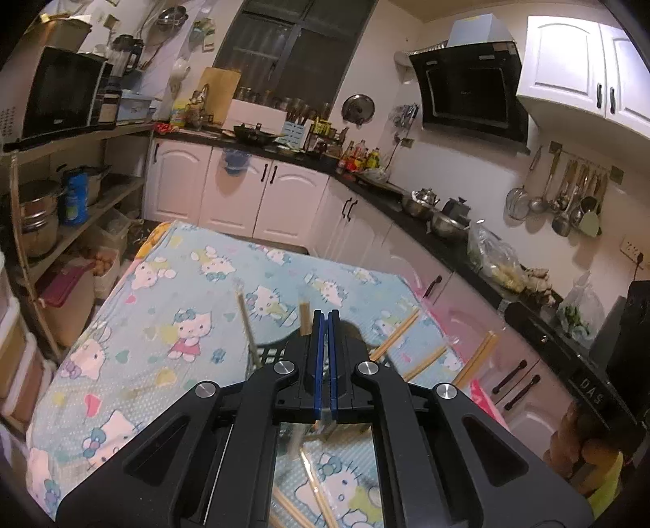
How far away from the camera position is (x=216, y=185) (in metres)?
1.494

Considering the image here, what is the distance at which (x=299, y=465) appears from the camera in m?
0.233

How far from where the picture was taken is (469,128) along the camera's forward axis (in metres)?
1.149

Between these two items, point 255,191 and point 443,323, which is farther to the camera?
point 255,191

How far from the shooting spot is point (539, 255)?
2.737ft

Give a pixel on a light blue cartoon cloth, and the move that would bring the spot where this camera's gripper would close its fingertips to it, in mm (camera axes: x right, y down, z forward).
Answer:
(170, 308), offset (-273, 53, 249)

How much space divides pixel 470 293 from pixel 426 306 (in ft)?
0.476

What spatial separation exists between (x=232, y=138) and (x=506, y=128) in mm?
1671

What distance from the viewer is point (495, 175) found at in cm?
108.4

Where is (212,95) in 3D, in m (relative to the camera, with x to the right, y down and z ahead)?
(-0.892, -1.310, 1.543)

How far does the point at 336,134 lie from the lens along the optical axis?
2.028m

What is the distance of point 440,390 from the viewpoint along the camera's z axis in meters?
0.064

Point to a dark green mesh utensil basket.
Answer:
[267, 355]

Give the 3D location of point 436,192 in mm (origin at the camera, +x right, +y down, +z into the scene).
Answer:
(737, -436, 1492)

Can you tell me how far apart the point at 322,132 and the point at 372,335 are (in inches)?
75.38

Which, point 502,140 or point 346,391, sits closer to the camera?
point 346,391

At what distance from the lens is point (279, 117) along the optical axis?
73.49 inches

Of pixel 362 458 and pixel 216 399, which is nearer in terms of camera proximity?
pixel 216 399

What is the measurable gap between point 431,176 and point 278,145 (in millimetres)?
1161
